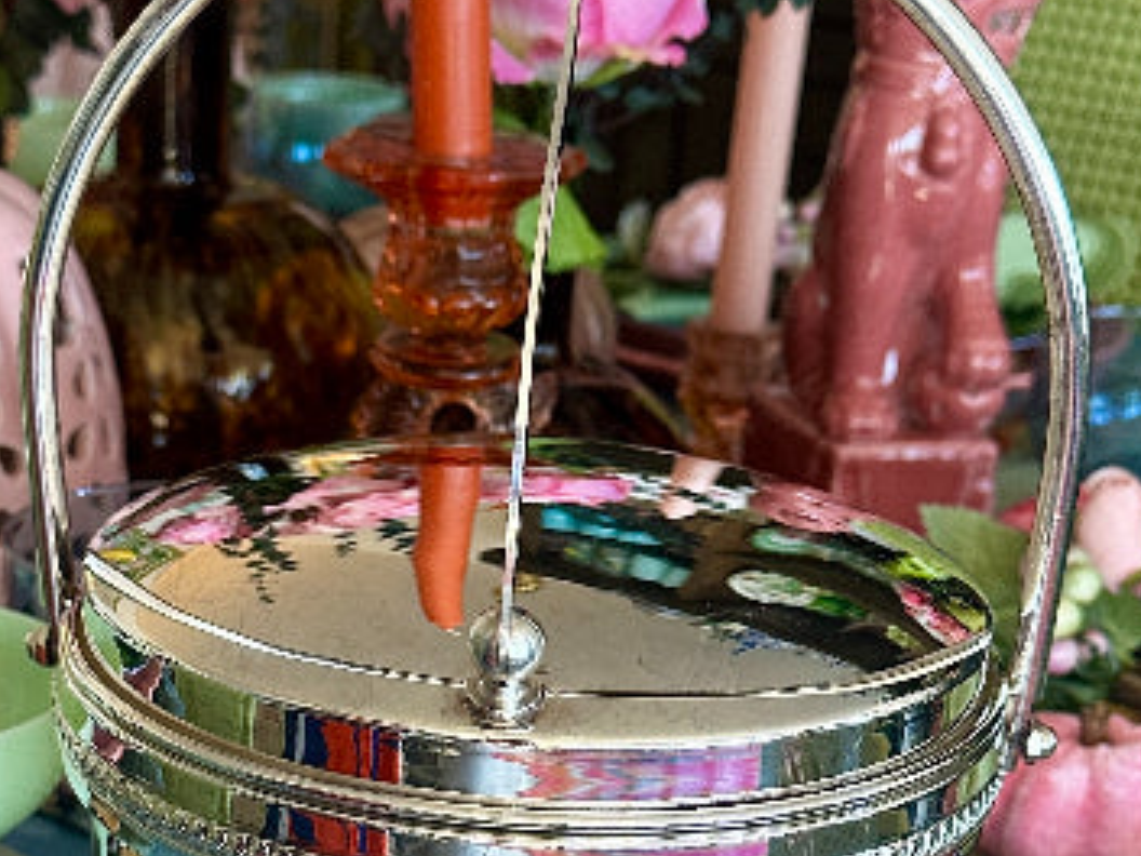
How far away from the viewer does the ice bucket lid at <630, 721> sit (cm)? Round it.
The ice bucket lid at <630, 721> sits about 68 cm away.
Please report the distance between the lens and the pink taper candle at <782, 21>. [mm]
1037 mm, roughly.
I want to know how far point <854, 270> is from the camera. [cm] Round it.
103 cm.
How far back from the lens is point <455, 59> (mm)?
851 mm.
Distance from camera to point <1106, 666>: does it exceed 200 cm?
no
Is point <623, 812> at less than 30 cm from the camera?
no
